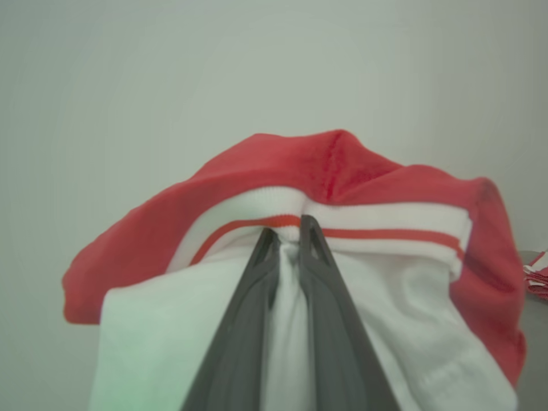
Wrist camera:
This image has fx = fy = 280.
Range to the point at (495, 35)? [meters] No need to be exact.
The camera is 0.62 meters from the point at (495, 35).
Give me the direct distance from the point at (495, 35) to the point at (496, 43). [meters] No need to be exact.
I'd say 0.02 meters.
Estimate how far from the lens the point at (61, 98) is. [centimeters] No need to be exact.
It's roughly 33 centimeters from the lens.
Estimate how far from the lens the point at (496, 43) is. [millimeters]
I'd estimate 624 millimeters.
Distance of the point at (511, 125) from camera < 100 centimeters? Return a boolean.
true
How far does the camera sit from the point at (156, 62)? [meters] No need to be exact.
I'd estimate 0.37 meters.
